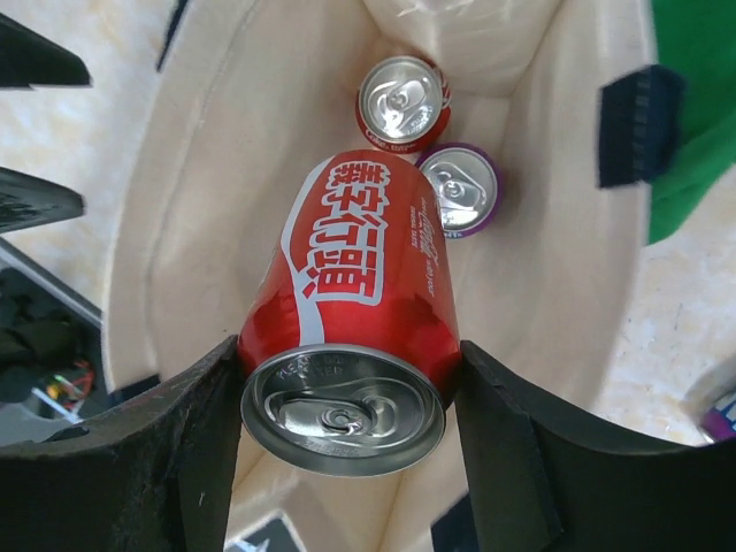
<question>Determine whether the open canvas bag at (217,162) or point (298,268) is closer to the camera.</question>
<answer>Point (298,268).</answer>
<question>Depth of point (177,120) from the viewer? I need it in centimeters.</question>
<answer>18.9 cm.</answer>
<question>Is the camera closer to point (208,480) than to point (170,367)? Yes or no?</question>
<answer>Yes.</answer>
